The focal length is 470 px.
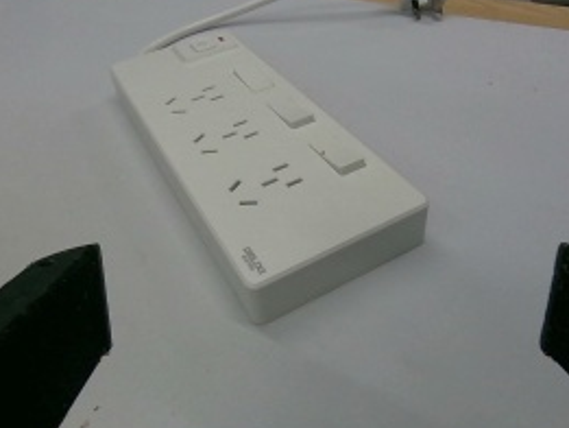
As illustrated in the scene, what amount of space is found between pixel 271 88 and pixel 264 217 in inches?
4.05

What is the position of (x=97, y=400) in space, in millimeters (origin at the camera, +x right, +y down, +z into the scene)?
(-70, 69, 172)

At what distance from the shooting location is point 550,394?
16.2 centimetres

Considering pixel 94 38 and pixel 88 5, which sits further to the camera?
pixel 88 5

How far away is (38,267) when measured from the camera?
0.083 meters

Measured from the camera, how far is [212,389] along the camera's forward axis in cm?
17.2

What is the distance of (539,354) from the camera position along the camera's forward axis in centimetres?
17.2

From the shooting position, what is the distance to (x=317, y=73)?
33.1cm

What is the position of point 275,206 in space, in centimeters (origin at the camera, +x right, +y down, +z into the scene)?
(-0.4, -0.3, 20.4)

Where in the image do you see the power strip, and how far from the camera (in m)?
(267, 173), 0.219 m

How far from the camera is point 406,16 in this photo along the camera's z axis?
386mm

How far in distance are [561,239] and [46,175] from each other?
27.0 cm

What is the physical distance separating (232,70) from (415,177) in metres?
0.128

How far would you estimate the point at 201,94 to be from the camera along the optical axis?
0.274 metres

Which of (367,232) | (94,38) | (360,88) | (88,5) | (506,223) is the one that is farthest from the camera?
(88,5)

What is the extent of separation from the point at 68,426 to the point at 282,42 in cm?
30.2

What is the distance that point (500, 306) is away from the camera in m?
0.188
